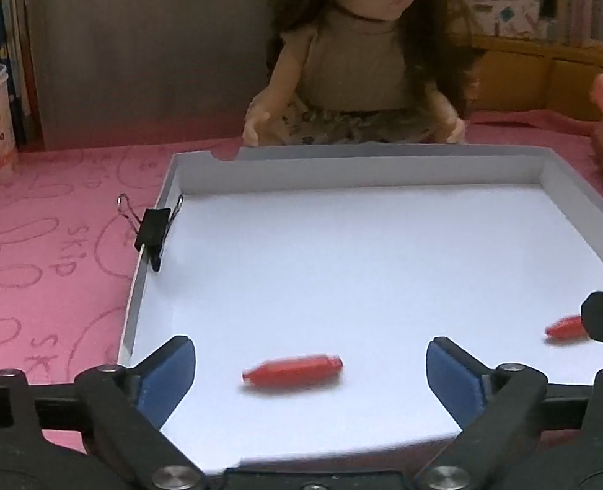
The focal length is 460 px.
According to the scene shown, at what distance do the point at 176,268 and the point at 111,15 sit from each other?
10.52 inches

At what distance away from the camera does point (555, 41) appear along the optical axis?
435 mm

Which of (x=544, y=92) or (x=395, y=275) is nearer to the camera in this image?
(x=395, y=275)

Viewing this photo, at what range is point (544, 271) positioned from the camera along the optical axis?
268mm

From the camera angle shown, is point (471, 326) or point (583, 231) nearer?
point (471, 326)

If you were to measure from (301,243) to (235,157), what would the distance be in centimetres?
8.4

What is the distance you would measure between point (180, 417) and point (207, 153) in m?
0.19

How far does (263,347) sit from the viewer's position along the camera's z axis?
0.22 meters

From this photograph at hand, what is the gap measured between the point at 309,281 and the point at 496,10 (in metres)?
0.36

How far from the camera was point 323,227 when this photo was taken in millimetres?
300

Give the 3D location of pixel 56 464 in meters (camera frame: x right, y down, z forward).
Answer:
(-0.038, 0.034, 0.058)

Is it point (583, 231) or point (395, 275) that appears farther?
point (583, 231)

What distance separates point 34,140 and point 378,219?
0.33m

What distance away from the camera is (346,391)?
0.20 metres

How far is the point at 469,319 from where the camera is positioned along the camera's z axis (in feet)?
0.79

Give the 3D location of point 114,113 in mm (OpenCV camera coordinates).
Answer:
(-179, -124, 405)

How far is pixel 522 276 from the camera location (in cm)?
26.5

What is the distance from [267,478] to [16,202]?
356 millimetres

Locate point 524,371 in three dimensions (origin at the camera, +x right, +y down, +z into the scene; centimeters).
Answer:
(5.2, 3.0, 9.7)

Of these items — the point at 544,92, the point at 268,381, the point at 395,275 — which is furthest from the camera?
the point at 544,92

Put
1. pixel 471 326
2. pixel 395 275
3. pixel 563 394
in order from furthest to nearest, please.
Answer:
pixel 395 275, pixel 471 326, pixel 563 394

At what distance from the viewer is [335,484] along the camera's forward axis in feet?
0.20

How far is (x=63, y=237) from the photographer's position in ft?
0.95
